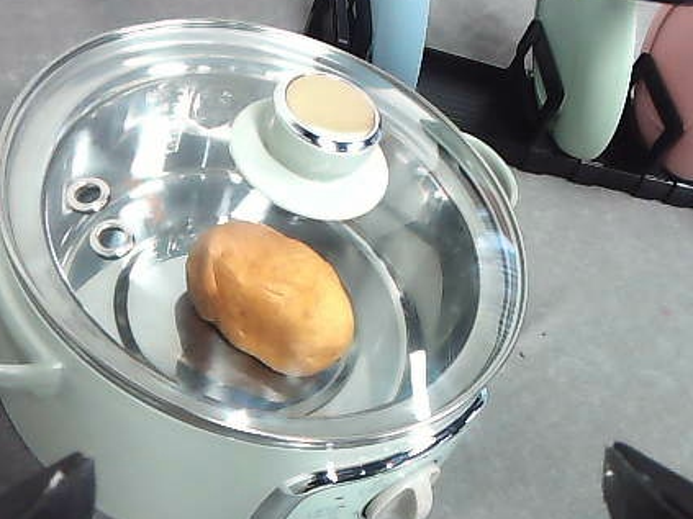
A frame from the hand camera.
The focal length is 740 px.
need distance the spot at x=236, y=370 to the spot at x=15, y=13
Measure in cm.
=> 35.1 cm
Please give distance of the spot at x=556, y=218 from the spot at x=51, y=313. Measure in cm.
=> 46.6 cm
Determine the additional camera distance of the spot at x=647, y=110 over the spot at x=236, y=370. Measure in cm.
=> 30.0 cm
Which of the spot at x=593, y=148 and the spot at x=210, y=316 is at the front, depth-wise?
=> The spot at x=210, y=316
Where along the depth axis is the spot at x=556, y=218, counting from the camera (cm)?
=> 63.6 cm
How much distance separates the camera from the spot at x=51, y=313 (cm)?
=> 27.4 cm
